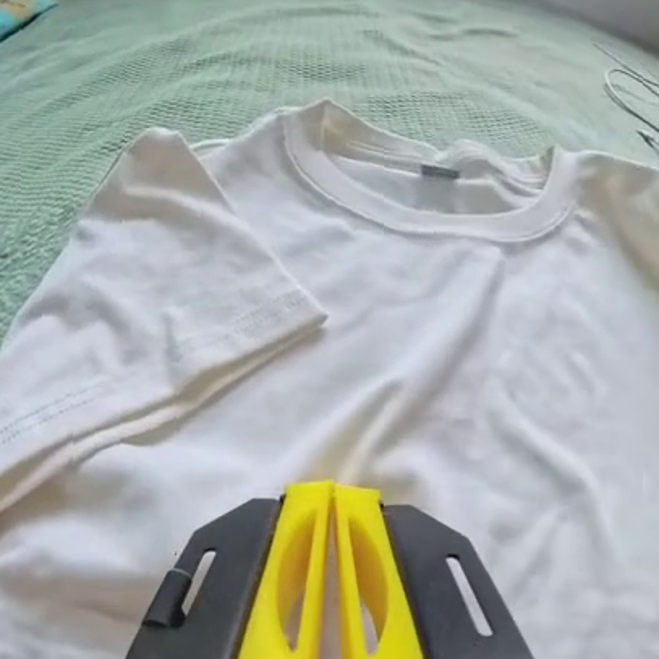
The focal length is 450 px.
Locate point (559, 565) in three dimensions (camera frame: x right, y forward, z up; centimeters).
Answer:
(12.5, 19.9, -11.6)

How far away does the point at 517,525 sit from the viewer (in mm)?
211

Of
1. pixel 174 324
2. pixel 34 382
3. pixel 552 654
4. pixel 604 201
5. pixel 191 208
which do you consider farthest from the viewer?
pixel 604 201

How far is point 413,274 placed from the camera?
0.307 m

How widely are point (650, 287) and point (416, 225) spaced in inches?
8.18

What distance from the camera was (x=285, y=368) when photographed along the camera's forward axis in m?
0.250

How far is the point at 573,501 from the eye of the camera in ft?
0.731

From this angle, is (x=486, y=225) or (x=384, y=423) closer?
(x=384, y=423)

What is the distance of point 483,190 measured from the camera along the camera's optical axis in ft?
1.196

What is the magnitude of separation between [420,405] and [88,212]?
272mm

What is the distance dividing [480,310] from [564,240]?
0.435ft

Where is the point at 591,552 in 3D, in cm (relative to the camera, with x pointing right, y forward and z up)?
(14.8, 20.5, -11.1)

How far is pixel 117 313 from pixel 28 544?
5.59 inches

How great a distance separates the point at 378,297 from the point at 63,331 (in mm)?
190

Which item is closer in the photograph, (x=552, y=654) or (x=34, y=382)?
(x=552, y=654)

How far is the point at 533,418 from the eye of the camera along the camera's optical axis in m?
0.250

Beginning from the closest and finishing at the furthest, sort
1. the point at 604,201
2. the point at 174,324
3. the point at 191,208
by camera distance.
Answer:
1. the point at 174,324
2. the point at 191,208
3. the point at 604,201

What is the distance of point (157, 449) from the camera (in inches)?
8.48

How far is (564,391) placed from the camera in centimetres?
26.6

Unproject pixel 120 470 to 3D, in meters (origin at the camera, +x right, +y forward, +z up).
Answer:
(-0.105, 0.206, -0.063)

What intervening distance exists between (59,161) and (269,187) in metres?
0.220

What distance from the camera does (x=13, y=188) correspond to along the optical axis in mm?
379

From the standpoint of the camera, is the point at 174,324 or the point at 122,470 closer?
the point at 122,470
